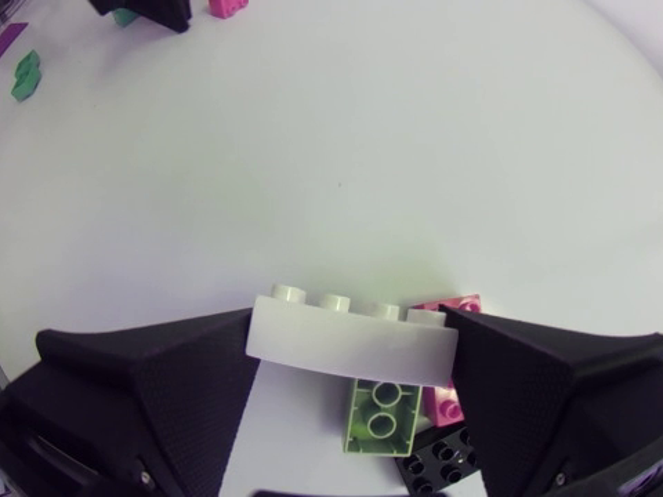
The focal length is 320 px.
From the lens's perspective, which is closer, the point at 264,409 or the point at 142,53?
the point at 264,409

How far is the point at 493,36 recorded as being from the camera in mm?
219

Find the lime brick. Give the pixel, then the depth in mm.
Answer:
(383,416), 129 mm

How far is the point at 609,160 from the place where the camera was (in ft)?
0.630

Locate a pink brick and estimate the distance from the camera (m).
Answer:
(446, 406), 0.127 m

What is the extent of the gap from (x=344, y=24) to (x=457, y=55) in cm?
9.7

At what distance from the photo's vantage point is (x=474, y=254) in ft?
0.550

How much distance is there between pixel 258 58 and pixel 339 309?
0.633 ft

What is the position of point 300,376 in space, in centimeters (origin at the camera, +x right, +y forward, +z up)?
(-1.7, 15.0, -6.5)

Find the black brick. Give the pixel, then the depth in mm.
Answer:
(442,463), 121 mm

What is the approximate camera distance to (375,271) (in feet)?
0.538

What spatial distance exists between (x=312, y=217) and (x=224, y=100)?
10.6 centimetres

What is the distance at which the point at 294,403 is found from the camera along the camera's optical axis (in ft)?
0.481

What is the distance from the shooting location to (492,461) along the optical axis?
6.8cm

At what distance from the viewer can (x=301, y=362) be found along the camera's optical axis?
10.1cm

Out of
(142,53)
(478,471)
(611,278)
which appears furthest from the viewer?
(142,53)

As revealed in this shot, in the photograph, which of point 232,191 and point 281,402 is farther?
point 232,191

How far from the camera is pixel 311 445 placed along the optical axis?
0.141 m

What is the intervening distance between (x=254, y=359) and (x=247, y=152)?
0.121 metres

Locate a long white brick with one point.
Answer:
[344,349]

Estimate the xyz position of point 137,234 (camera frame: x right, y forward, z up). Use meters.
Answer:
(-0.118, 0.165, 0.007)
